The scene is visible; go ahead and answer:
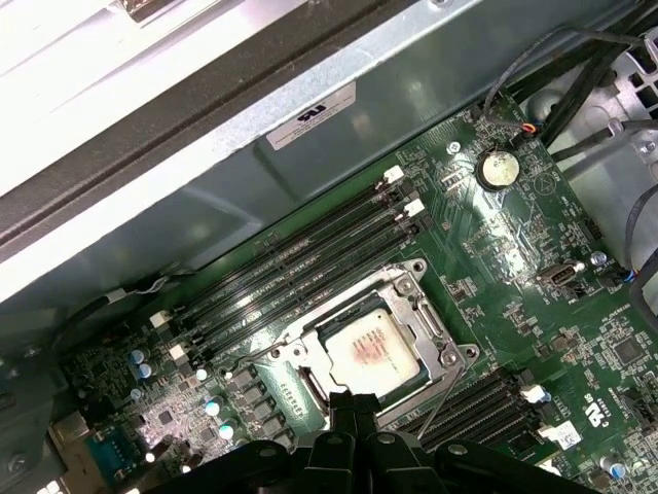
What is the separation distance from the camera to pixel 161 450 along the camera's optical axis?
0.230 metres

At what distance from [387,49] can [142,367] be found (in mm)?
212

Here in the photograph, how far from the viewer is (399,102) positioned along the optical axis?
15.9 cm

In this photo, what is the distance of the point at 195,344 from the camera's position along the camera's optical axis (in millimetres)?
225

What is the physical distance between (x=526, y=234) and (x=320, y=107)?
159mm

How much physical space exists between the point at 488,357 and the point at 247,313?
13.8 cm

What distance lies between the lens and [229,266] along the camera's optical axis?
0.761 ft

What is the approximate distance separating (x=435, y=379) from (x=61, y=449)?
0.653 feet

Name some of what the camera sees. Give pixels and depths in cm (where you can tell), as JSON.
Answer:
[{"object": "cover", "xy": [421, 314], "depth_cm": 22.1}, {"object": "thin wire locking lever", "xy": [435, 412]}, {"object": "cpu", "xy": [365, 355], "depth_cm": 22.1}]

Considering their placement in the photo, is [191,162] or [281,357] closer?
[191,162]

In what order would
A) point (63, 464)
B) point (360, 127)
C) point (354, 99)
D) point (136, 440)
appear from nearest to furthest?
point (354, 99) → point (360, 127) → point (63, 464) → point (136, 440)

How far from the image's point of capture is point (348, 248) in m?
0.227

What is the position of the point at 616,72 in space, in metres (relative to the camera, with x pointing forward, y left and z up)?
(0.234, -0.167, 0.105)

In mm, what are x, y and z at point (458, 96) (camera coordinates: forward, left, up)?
(206, -66, 80)

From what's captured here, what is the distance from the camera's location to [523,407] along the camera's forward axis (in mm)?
216

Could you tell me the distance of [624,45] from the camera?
220mm

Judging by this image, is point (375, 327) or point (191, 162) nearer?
point (191, 162)

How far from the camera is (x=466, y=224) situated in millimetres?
228
